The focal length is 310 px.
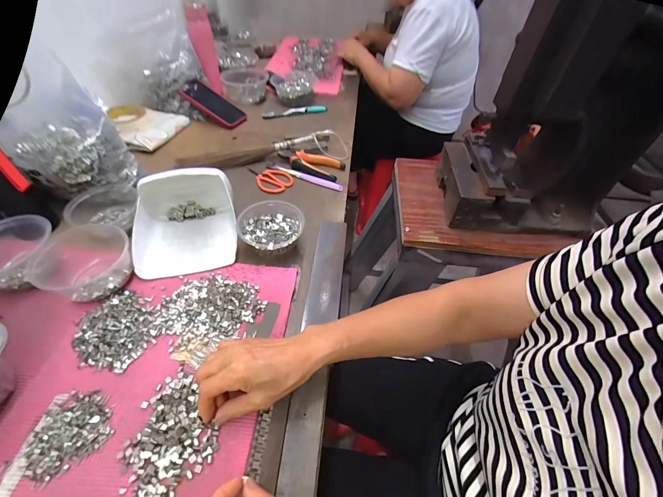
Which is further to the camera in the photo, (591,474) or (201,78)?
(201,78)

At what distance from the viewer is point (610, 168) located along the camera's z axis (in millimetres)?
538

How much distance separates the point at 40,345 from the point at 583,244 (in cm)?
62.9

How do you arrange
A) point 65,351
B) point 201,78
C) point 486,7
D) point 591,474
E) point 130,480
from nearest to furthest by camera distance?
point 591,474 < point 130,480 < point 65,351 < point 201,78 < point 486,7

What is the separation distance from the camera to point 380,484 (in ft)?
1.607

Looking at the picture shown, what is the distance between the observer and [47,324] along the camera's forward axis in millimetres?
409

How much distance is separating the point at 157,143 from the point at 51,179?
267mm

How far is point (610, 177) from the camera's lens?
0.549 metres

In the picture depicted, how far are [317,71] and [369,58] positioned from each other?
0.181m

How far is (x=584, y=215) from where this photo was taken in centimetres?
59.5

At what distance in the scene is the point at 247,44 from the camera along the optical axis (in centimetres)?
121.3

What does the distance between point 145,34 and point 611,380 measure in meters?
1.017

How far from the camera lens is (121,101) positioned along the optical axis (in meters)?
0.801

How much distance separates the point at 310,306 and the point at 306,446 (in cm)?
17.1

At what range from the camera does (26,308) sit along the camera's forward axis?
0.422 m

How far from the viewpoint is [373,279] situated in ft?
4.285

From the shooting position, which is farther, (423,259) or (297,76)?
(297,76)

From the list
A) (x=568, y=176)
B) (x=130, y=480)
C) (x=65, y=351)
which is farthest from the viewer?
(x=568, y=176)

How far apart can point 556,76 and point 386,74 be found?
2.047ft

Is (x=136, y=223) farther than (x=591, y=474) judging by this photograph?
Yes

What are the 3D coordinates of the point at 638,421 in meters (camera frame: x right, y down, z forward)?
(0.199, 0.112, 0.198)

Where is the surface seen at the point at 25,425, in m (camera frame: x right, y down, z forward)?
(-0.326, 0.188, 0.325)

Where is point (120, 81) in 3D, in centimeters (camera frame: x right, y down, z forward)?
(-53.4, -42.2, 77.2)
